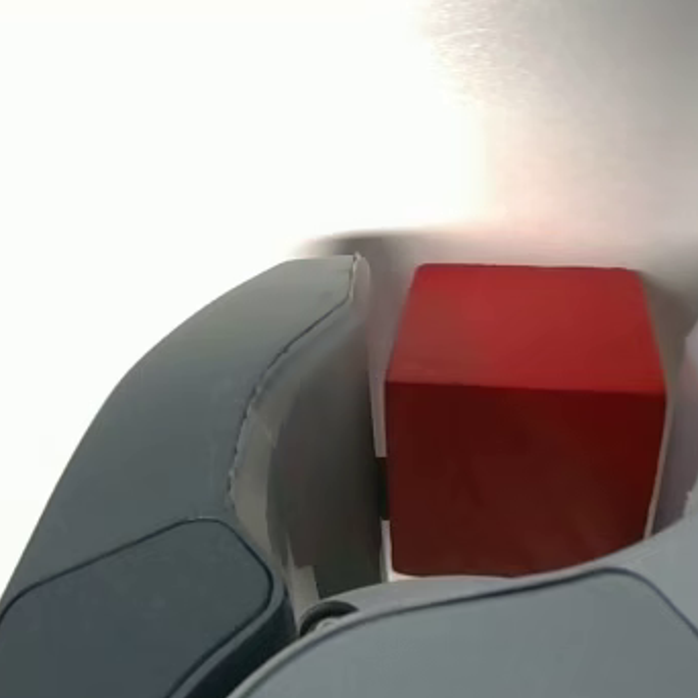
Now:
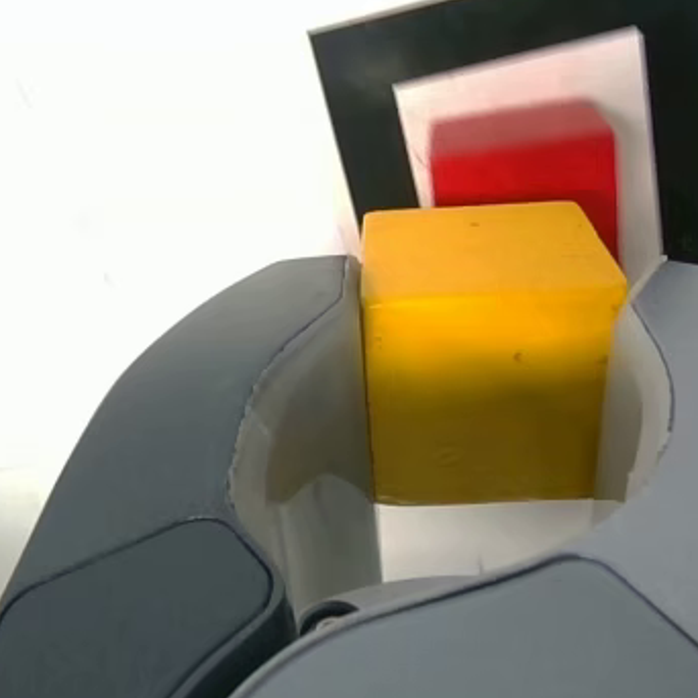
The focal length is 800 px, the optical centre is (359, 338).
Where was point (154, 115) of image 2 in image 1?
[5, 508]
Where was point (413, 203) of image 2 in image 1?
hidden
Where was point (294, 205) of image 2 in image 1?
hidden
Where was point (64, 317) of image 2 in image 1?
out of view
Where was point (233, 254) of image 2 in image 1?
hidden
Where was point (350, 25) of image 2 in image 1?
hidden
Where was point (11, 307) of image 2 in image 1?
out of view
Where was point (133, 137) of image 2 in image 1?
out of view
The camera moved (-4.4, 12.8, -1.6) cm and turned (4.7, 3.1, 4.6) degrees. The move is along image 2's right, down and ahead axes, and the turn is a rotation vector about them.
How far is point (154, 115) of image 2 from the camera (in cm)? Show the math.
Match in image 1: (5, 508)
Lens distortion: small
Corrected for the turn = (5, 508) rotated by (-4.7, -3.1, -4.6) degrees = (-39, 615)
Disparity in y = 615 − 115 = 500 px
Pixels from centre = 615 − 338 = 277 px
Depth = (focal length × move down − pixels from centre × move ahead) ÷ disparity = (800 × 12.8 − 277 × (-1.6)) ÷ 500 = (10240 − (-443.2)) ÷ 500 = 10683.2 ÷ 500 = 21.4 cm
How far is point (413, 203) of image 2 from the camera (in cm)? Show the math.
Match in image 1: hidden, so can't triangulate
Depth by eye ≈ 21.6 cm
